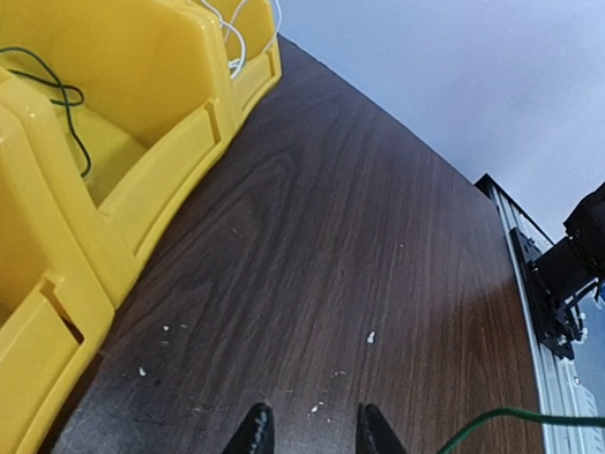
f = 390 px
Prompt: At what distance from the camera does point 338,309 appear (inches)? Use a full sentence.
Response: From where the picture was taken, point 338,309 is about 8.2 inches away.

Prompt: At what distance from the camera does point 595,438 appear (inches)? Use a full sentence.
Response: From where the picture was taken, point 595,438 is about 10.4 inches away.

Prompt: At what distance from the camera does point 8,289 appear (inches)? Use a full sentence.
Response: From where the picture was taken, point 8,289 is about 3.9 inches away.

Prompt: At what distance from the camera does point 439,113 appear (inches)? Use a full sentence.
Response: From where the picture was taken, point 439,113 is about 20.9 inches away.

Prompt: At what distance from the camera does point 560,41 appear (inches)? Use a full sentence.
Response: From where the picture was taken, point 560,41 is about 16.6 inches away.

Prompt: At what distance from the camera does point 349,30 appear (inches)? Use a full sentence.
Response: From where the picture was taken, point 349,30 is about 19.5 inches away.

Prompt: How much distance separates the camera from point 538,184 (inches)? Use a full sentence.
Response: The distance from the camera to point 538,184 is 21.7 inches.

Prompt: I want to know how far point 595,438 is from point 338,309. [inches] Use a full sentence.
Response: The distance of point 595,438 from point 338,309 is about 12.4 inches.

